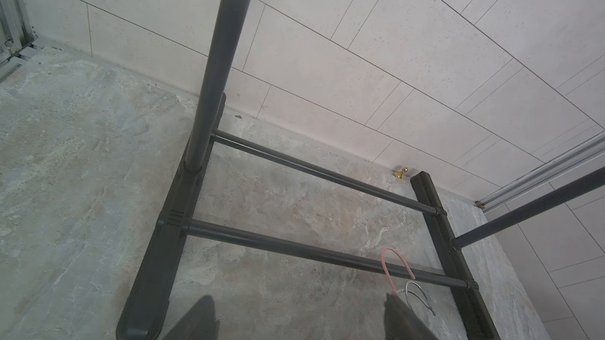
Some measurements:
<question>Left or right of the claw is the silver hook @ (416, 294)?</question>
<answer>right</answer>
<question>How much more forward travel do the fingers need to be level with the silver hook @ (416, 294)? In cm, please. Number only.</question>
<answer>23.6</answer>
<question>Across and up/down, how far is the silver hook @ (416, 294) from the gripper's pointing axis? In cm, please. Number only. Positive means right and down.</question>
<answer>[20.7, 31.5]</answer>
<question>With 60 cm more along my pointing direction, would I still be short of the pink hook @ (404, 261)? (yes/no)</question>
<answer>no</answer>
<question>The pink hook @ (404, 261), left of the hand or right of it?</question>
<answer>right</answer>
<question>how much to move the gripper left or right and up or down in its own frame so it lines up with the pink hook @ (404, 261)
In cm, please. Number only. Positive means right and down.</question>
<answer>[18.1, 25.9]</answer>
